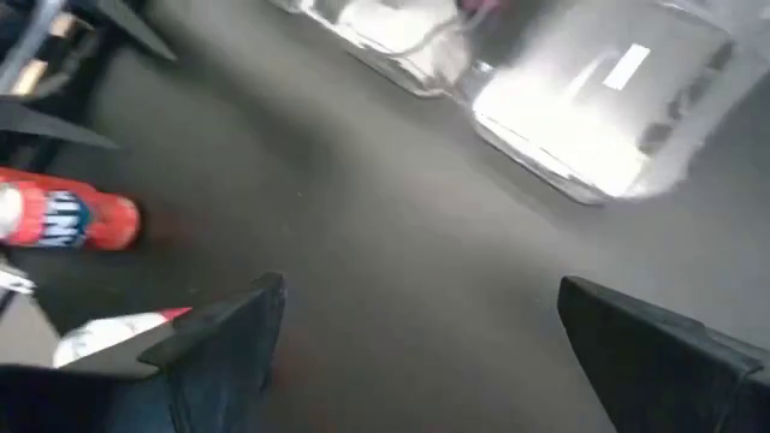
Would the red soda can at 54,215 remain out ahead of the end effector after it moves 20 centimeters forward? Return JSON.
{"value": true}
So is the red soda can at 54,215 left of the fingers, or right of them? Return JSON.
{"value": "left"}
